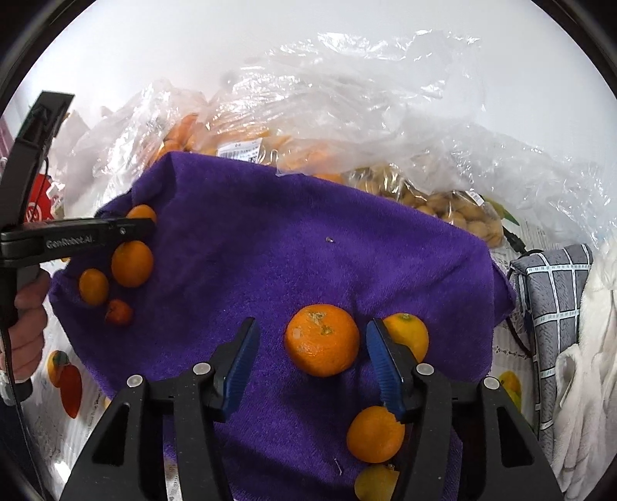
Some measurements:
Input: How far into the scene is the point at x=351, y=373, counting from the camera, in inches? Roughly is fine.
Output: 5 inches
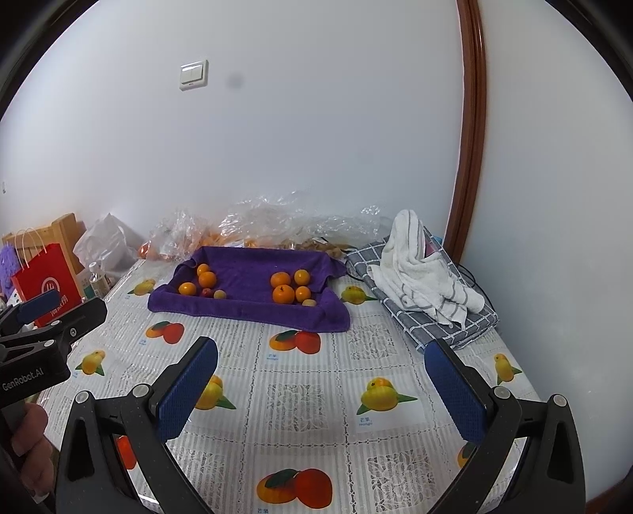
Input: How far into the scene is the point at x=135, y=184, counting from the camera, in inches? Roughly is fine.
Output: 23 inches
